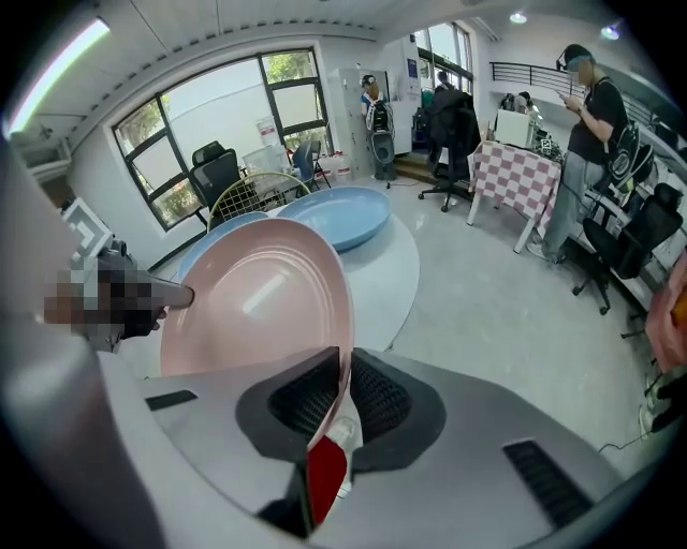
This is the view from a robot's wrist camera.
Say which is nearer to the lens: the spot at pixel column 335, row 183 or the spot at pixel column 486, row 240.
The spot at pixel column 486, row 240.

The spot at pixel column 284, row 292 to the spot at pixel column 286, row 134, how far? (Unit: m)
3.29 m.

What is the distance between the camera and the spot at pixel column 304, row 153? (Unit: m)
1.43 m.

